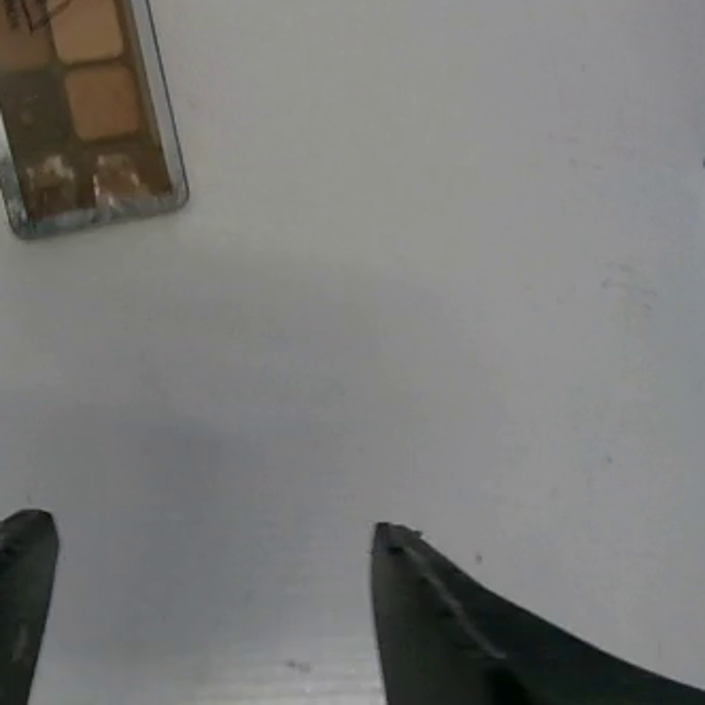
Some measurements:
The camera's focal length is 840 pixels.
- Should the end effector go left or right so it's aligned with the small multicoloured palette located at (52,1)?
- left
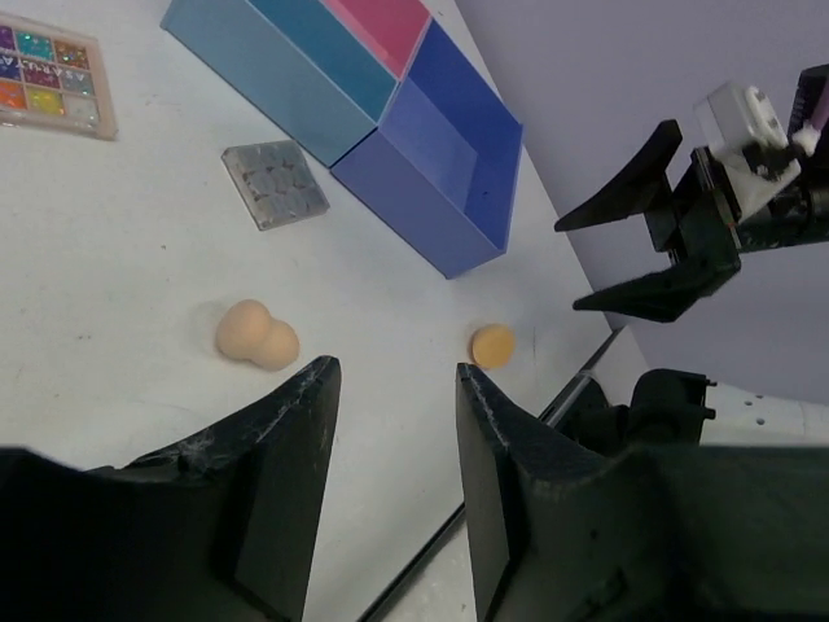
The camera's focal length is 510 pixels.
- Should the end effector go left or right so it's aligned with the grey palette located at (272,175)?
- left
